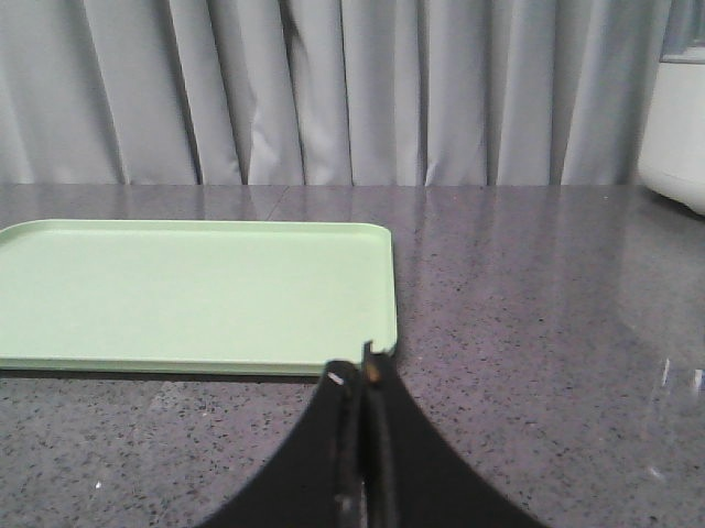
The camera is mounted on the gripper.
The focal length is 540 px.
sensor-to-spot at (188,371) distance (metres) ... 0.31
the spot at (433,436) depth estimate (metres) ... 0.08
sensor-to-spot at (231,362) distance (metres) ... 0.30
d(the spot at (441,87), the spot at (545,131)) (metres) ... 0.15
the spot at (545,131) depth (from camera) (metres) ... 0.71
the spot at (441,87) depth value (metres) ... 0.69
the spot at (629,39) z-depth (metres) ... 0.67
